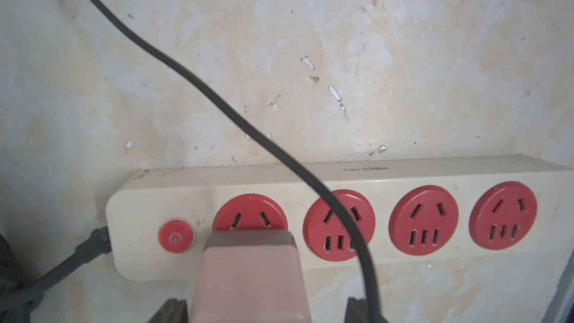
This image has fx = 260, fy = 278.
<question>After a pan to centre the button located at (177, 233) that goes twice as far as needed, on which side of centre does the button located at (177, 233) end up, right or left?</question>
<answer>Right</answer>
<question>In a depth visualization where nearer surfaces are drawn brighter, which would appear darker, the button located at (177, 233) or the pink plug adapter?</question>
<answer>The button</answer>
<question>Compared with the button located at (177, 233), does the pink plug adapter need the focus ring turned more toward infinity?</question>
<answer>No</answer>
